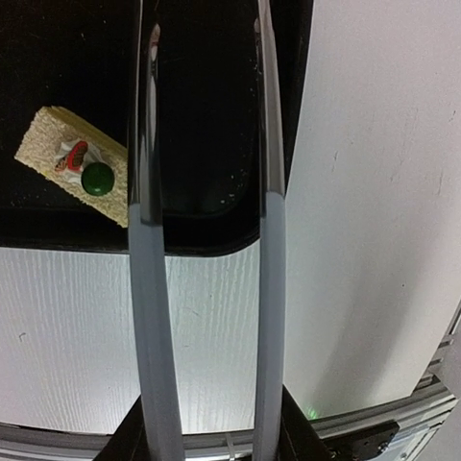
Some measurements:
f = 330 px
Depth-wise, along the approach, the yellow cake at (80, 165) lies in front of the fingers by 0.07 m.
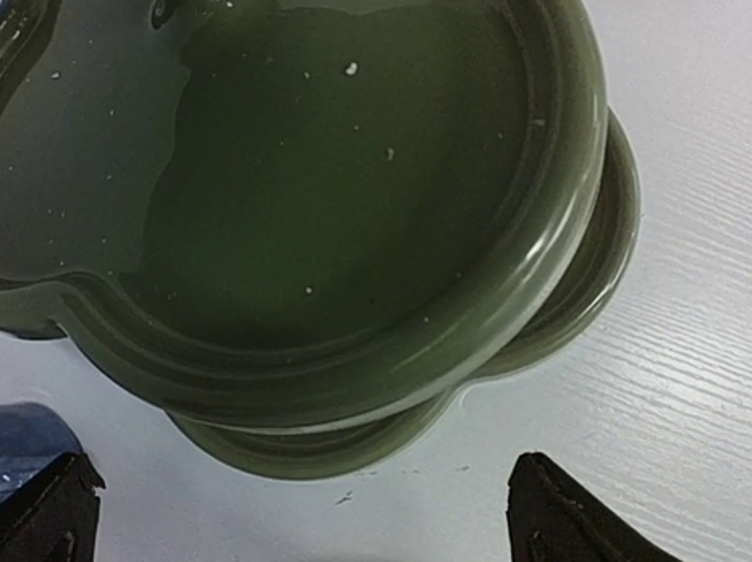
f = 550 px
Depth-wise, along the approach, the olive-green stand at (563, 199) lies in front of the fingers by 0.02 m.
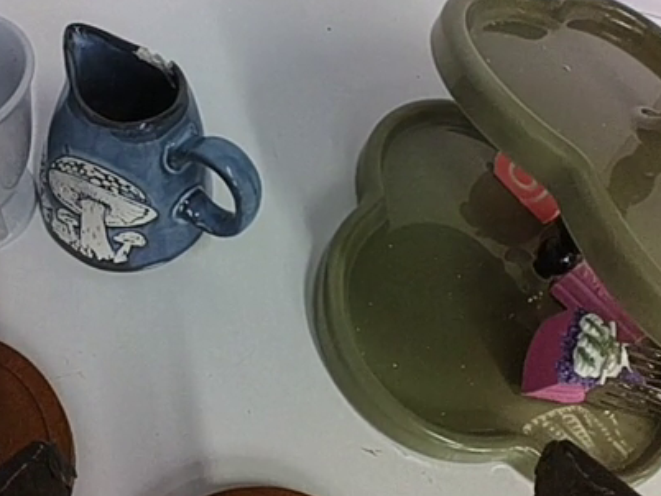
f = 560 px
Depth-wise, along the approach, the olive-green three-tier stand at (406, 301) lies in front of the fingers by 0.18 m.
